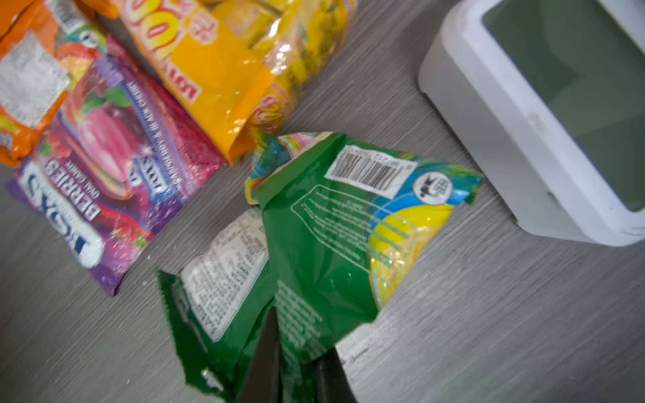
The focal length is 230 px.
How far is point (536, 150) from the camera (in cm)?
11.0
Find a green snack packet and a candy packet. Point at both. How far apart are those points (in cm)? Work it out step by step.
Green snack packet: pixel (218, 298), depth ≈ 10.8 cm
Candy packet: pixel (119, 163), depth ≈ 16.4 cm
Gap across the image ≈ 11.8 cm
Depth gap = 16.4 − 10.8 = 5.6 cm
Total distance = √(gap across the image² + depth gap²) = √(11.8² + 5.6²) = 13.1 cm
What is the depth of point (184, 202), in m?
0.17
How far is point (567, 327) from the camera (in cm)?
14.2
